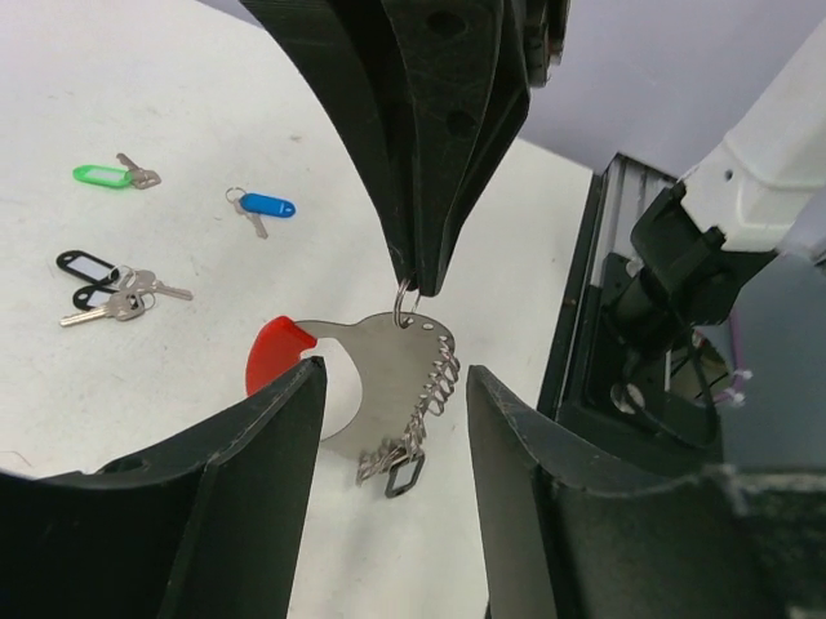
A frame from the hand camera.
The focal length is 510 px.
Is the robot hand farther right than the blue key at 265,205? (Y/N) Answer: Y.
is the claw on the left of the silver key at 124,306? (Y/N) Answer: N.
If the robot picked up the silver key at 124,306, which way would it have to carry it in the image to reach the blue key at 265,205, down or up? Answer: up
